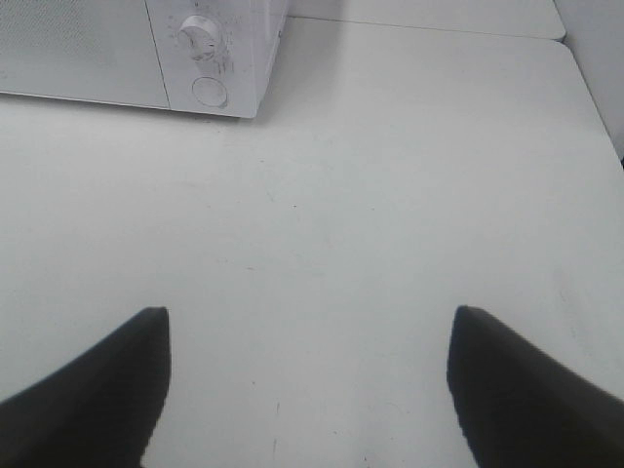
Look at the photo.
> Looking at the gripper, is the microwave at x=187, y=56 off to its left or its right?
Left
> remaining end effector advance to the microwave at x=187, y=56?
15.5 in
